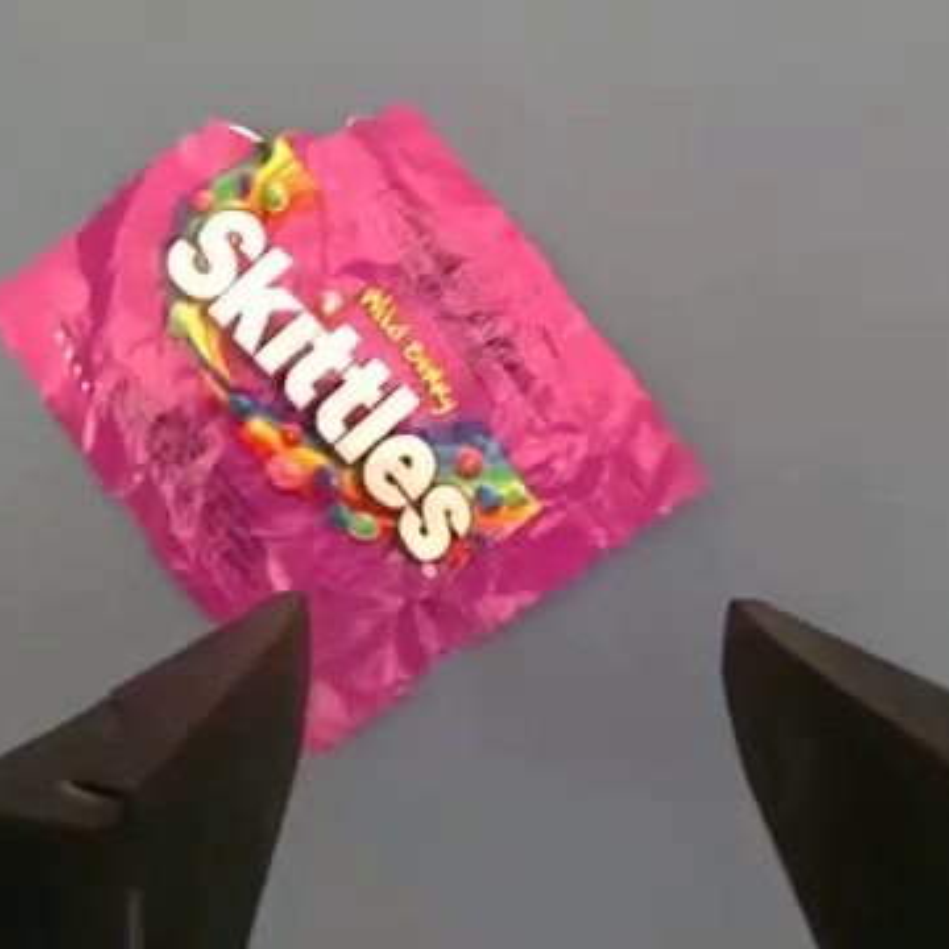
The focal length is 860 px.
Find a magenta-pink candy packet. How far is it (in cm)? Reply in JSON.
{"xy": [362, 420], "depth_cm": 13.1}
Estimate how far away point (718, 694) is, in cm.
13.6
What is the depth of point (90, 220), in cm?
13.2
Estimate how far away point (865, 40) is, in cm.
13.2
